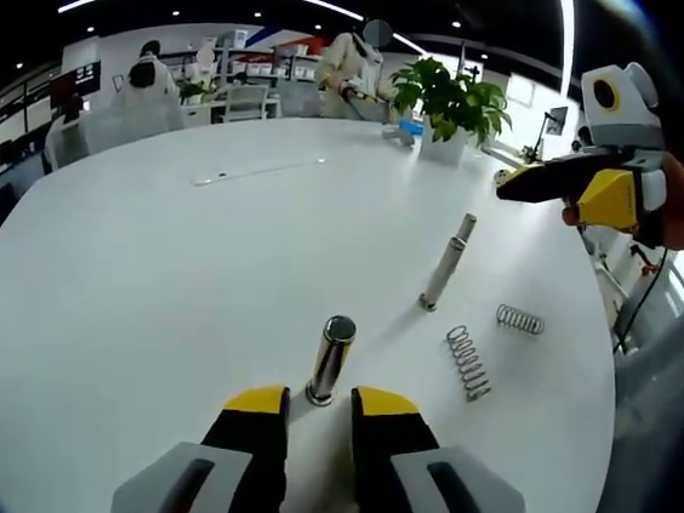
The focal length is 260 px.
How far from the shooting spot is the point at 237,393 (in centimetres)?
11.0

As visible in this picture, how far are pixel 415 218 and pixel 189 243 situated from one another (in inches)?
10.12

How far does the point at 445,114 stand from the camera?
60.4 centimetres

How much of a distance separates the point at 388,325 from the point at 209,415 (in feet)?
0.407

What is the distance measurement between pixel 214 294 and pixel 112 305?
0.280 ft

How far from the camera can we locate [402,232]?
278 millimetres

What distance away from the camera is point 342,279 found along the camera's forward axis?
197 mm

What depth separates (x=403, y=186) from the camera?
41.4cm

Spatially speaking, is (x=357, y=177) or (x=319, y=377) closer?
(x=319, y=377)

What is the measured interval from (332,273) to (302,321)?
55 mm

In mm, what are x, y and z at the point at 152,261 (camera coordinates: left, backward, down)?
(160, -174, 2)

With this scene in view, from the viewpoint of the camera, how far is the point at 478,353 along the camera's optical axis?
157 mm

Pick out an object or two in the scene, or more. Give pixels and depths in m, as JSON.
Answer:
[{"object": "steel pin", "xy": [329, 358], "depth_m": 0.089}]

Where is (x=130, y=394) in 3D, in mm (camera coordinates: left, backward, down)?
(114, -88, 74)

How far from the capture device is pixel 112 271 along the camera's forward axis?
0.505 ft

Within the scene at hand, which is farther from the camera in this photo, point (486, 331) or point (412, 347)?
point (486, 331)

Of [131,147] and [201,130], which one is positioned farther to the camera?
[201,130]

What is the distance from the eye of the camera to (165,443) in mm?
76
